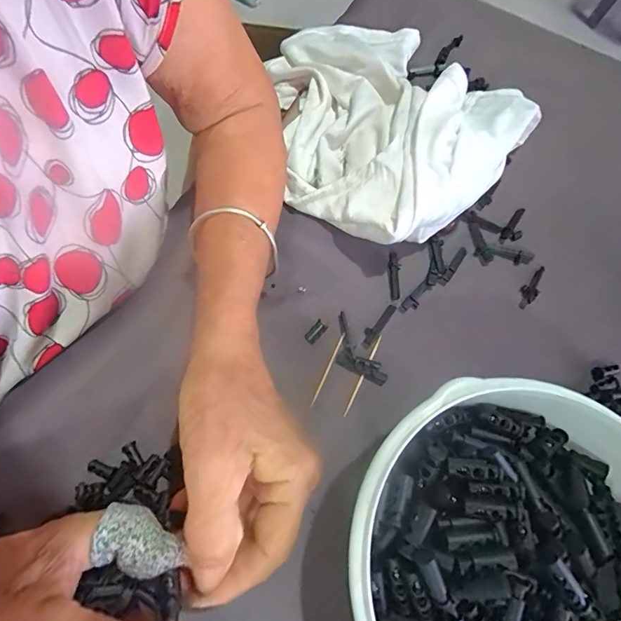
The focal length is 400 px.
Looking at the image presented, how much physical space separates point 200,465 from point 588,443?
0.204 meters

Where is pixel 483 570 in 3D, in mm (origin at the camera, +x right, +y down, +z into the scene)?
(75, 113, 178)

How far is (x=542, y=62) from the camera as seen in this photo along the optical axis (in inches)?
15.78

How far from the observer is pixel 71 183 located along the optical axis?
0.200 metres

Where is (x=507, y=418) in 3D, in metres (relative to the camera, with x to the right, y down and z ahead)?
(0.108, 0.059, 0.224)

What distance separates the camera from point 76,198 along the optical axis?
8.11 inches

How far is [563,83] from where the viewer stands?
0.393 m

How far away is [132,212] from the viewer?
0.250 metres

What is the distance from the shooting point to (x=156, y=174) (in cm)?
25.3

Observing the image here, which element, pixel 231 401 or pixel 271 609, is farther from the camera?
pixel 271 609

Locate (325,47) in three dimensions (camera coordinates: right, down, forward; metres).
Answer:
(0.013, -0.231, 0.350)

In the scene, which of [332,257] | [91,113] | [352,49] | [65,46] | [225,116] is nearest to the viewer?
[65,46]

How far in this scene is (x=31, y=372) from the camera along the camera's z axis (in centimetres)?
25.3

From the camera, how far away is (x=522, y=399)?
0.216 meters

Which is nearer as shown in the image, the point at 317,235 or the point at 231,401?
the point at 231,401

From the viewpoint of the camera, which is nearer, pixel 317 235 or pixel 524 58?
pixel 317 235

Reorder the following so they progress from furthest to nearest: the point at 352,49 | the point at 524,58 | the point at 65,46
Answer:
the point at 524,58, the point at 352,49, the point at 65,46

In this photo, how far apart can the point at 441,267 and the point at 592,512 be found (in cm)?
17.0

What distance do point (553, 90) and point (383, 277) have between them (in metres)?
0.283

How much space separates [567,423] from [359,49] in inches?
12.53

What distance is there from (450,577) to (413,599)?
19 millimetres

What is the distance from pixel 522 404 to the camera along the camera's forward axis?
223 millimetres

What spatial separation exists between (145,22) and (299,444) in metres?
0.213
